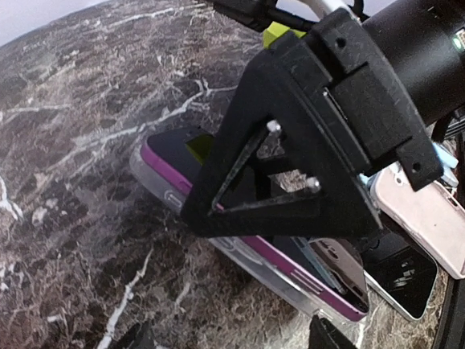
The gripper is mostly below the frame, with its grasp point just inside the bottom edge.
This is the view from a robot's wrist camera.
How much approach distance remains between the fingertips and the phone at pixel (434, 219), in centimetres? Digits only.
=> 13.3
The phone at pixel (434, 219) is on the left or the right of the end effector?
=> right
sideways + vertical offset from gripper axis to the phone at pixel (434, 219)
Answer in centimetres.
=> right 21.2; down 3.4
